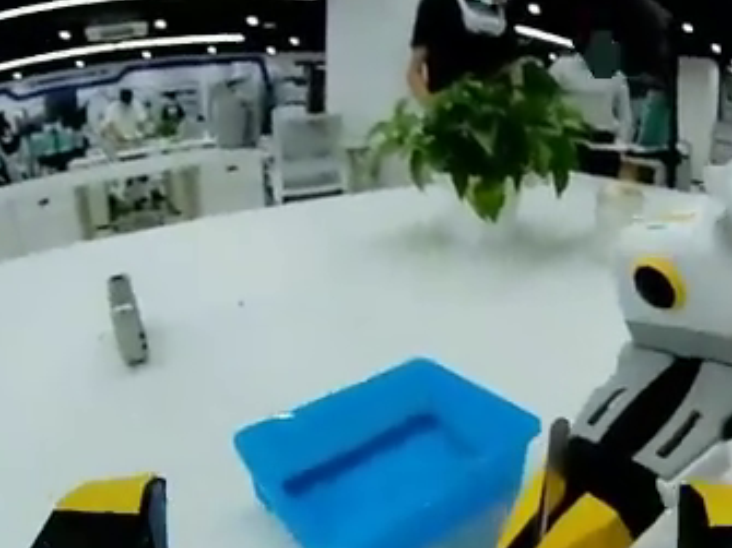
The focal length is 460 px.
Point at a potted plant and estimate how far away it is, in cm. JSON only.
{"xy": [492, 132], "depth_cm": 68.4}
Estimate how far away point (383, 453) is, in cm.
32.2
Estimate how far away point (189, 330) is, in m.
0.50
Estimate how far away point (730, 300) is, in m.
0.15
